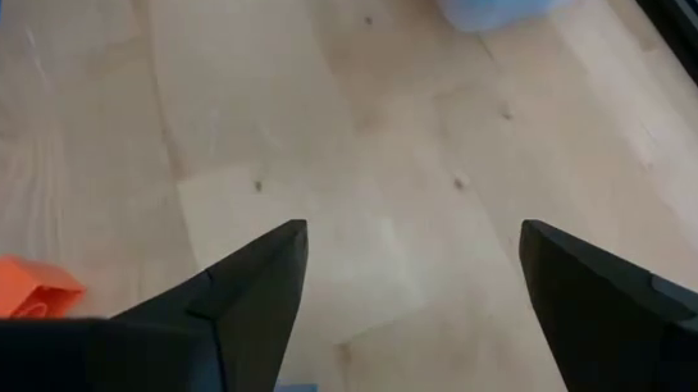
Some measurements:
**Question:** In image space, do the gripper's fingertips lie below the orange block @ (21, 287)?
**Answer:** No.

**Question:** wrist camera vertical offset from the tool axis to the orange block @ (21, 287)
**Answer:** Down by 4.1cm.

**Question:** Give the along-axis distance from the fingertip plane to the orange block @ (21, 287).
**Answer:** 3.1cm.

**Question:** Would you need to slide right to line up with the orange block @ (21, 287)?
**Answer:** No.

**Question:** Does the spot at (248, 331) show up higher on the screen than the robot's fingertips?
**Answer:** No.

